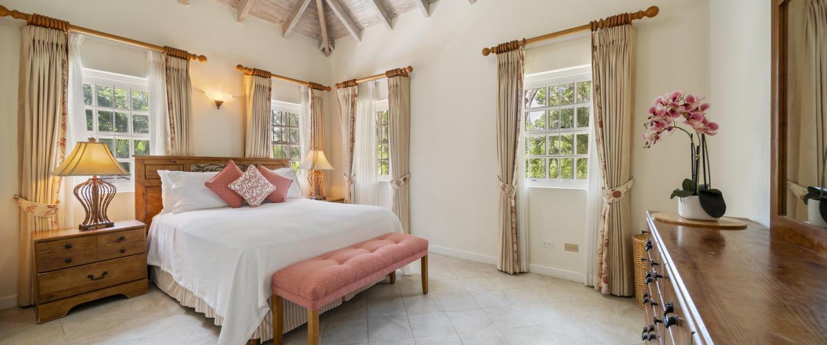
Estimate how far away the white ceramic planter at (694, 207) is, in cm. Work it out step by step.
Endpoints: (679, 215), (719, 218)
Real span ~ 20.6 cm
Apparent span = sqrt((719 - 679)**2 + (218 - 215)**2) = 40 px
Focal length ~ 310 px
Depth = focal length * real span / apparent span = 310 * 20.6 / 40 = 159.7 cm
